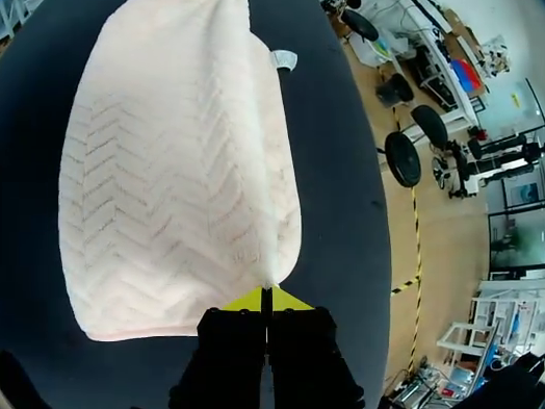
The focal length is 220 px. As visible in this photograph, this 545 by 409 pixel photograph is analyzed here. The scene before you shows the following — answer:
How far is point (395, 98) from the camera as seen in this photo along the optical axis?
1403 millimetres

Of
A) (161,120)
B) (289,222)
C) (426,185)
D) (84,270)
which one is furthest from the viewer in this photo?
(426,185)

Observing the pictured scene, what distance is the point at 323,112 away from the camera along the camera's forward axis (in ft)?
0.885

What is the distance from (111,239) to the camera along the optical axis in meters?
0.134

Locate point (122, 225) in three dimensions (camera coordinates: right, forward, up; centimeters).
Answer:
(-11.6, 14.0, -1.5)

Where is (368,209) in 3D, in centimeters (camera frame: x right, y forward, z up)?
(12.8, 27.1, -0.6)

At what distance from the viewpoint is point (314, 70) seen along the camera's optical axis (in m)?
0.280

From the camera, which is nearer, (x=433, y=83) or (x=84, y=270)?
(x=84, y=270)

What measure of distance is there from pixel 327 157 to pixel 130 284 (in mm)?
244

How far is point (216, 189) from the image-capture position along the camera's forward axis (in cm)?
15.9

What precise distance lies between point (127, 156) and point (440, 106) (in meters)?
3.456

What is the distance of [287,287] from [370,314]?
14.1 centimetres

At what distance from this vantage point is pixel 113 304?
125 millimetres

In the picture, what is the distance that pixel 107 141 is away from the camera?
0.468 ft

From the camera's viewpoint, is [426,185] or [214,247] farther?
[426,185]

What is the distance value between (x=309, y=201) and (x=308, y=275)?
8.0 centimetres

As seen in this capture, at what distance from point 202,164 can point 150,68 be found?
0.409 feet

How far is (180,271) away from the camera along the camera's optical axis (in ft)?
0.479

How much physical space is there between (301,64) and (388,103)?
1636 mm

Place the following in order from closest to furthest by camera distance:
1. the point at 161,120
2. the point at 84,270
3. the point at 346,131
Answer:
the point at 84,270, the point at 161,120, the point at 346,131

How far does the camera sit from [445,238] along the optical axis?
1.711 m

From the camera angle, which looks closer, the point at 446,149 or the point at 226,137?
the point at 226,137

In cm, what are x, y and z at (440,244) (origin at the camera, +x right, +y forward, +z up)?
(163.5, 164.5, -36.3)
